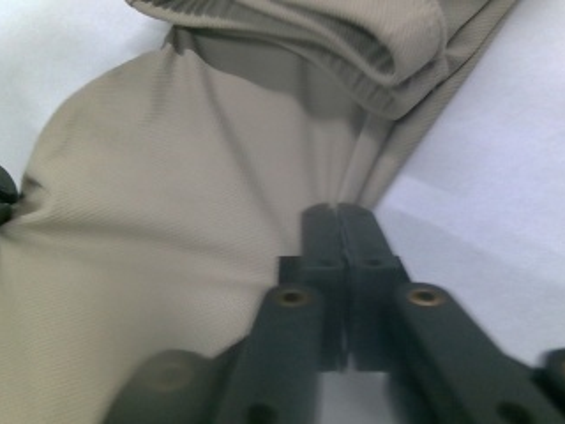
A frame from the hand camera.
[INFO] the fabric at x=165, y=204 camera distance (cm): 12.3
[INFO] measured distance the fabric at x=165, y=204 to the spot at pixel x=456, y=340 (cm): 9.4
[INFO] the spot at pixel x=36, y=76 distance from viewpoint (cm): 18.2
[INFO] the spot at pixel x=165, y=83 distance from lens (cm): 15.2
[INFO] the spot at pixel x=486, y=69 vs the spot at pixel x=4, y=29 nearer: spot at pixel x=486, y=69
